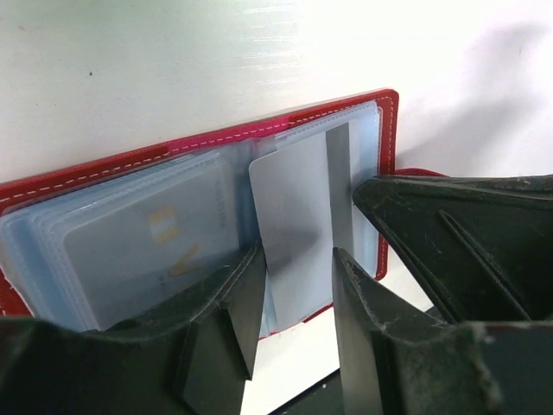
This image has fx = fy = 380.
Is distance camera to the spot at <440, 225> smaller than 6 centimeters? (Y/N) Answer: N
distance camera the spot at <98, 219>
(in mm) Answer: ~108 millimeters
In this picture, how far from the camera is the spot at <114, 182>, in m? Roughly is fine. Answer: ~0.11 meters
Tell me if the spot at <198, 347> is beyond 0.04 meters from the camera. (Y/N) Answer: Y
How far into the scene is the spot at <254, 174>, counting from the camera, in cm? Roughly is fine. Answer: ~13 centimeters
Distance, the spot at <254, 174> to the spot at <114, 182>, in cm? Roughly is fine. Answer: ~4 centimeters
